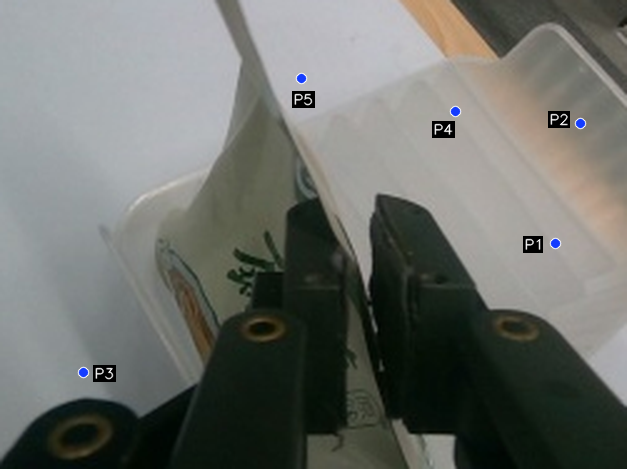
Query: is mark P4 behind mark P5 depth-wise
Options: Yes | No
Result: No
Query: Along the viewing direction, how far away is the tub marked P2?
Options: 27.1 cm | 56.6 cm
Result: 27.1 cm
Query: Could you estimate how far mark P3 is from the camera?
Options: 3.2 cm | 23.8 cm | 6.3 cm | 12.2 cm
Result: 23.8 cm
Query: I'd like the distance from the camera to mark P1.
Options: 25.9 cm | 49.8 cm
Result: 25.9 cm
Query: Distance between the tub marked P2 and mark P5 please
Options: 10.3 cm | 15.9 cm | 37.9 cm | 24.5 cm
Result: 15.9 cm
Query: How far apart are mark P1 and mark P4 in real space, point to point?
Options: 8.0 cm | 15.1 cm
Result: 8.0 cm
